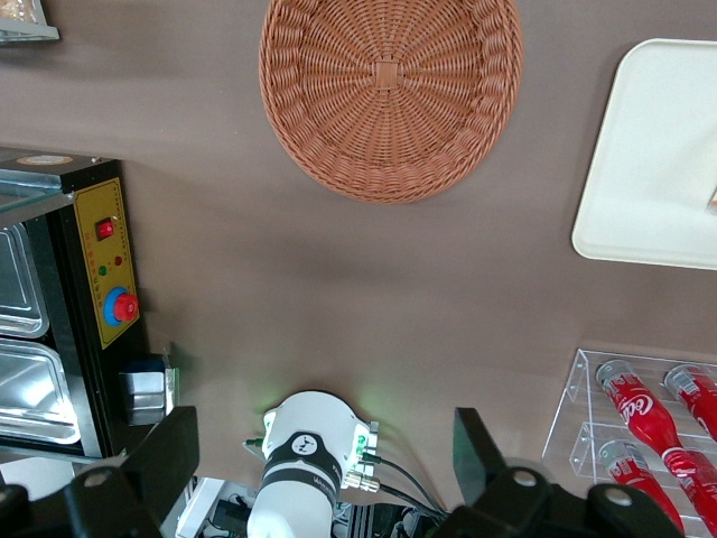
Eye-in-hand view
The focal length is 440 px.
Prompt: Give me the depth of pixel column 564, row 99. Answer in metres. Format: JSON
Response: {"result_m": 0.524}

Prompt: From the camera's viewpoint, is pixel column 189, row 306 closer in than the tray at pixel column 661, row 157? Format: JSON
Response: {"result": false}

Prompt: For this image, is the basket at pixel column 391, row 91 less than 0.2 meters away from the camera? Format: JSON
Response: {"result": false}

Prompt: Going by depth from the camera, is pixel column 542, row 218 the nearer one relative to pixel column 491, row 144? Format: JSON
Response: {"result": false}

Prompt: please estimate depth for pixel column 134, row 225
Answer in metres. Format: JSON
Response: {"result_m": 0.657}

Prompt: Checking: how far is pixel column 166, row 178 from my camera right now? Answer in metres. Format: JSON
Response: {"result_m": 0.622}

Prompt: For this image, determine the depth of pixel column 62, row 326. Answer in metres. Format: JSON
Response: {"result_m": 0.589}

